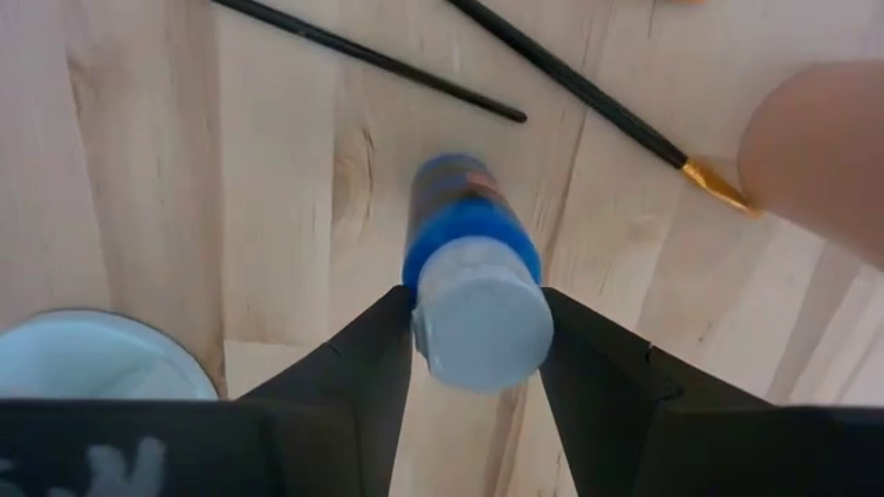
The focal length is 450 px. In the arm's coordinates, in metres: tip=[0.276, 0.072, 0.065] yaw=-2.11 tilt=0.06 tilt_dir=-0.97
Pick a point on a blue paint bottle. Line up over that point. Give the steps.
Blue paint bottle: pixel (470, 276)
Spot straight below the gripper: (481, 326)
Error right in the image: about -0.005 m
Error up in the image: about 0.022 m
Image right, in the arm's axes = (cos(yaw), sin(yaw)) = (cos(-2.11), sin(-2.11)) = (-0.513, -0.858)
Image up, in the arm's axes = (-sin(yaw), cos(yaw)) = (0.858, -0.513)
Move = error right * image right + error up * image up = -0.005 * (-0.513, -0.858) + 0.022 * (0.858, -0.513) = (0.021, -0.007) m
New position = tip + move = (0.276, 0.072) + (0.021, -0.007) = (0.297, 0.065) m
Length of the move = sqrt(0.021^2 + (-0.007)^2) = 0.022 m
Lined up to begin with (within 0.02 m)? 0.022 >= 0.02, so no
